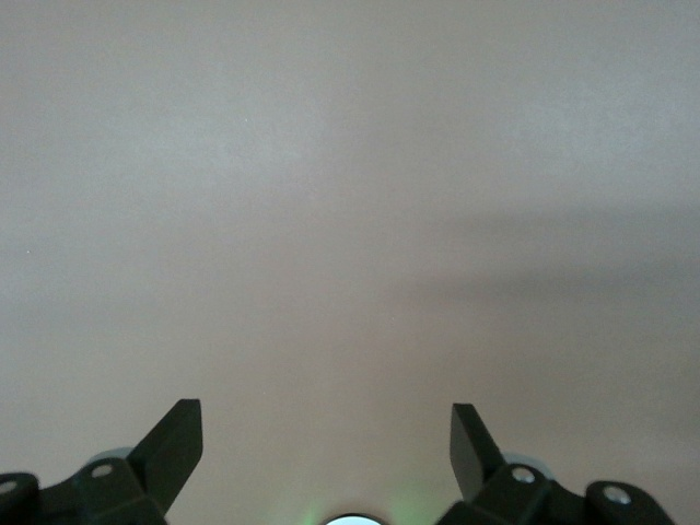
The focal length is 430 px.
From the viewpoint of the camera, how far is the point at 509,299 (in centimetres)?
61.3

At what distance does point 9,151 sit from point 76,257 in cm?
17.0

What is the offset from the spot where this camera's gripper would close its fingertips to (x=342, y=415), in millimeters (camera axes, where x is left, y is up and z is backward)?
(6, -168, -495)

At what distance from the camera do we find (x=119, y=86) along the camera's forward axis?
57.2 cm

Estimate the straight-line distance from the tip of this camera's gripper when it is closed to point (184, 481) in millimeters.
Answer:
53

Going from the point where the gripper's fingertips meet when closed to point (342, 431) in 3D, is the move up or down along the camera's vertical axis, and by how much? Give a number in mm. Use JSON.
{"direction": "down", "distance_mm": 196}

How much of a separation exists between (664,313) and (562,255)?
176mm

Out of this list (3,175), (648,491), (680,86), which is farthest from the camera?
(648,491)

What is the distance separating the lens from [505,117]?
0.562 meters

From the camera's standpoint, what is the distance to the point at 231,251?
61.3 cm

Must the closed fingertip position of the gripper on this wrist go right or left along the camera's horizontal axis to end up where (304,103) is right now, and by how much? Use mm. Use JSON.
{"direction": "left", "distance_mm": 55}

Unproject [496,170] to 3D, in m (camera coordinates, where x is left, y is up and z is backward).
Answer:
(-0.195, 0.133, -0.577)

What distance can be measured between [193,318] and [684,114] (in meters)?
0.736

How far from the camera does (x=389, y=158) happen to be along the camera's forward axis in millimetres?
579

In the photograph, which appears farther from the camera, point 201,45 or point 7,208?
point 7,208

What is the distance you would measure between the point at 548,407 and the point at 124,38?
80.1 centimetres

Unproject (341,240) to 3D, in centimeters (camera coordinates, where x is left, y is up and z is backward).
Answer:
(1.7, 3.9, -60.4)

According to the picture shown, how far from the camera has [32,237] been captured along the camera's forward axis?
619 mm

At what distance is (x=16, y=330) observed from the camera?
0.650 m

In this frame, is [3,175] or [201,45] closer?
[201,45]

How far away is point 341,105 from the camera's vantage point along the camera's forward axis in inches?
22.32

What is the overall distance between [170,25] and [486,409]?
705 mm

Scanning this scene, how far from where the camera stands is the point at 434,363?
63.6 cm

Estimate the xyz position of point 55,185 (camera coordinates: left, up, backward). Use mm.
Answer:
(428, 117, -603)

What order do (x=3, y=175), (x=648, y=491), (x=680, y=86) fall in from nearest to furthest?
1. (x=680, y=86)
2. (x=3, y=175)
3. (x=648, y=491)

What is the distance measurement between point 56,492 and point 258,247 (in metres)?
0.519
